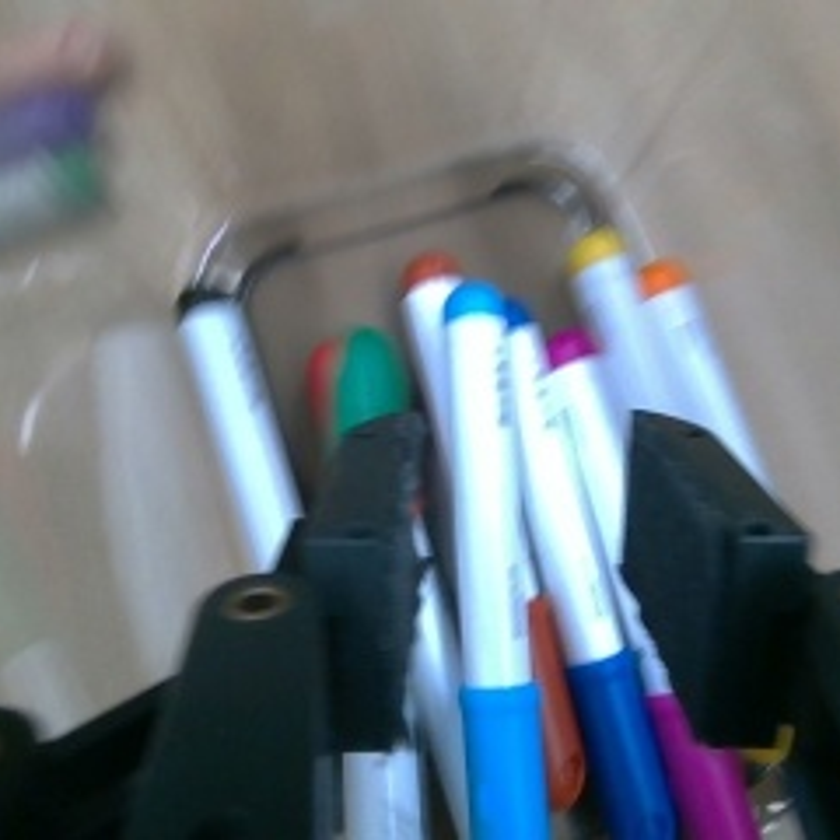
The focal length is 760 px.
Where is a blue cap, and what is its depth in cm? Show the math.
Pixel: (624, 764)
Edge pixels: (590, 758), (655, 742)
Apparent span = √((655 - 590)² + (758 - 742)²) = 67 px
Physical span ≈ 1.5 cm
Depth = focal length × physical span / apparent span = 760 × 1.5 / 67 = 17.0 cm
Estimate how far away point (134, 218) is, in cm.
20.5
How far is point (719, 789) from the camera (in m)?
0.17
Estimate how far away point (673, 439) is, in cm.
9.2
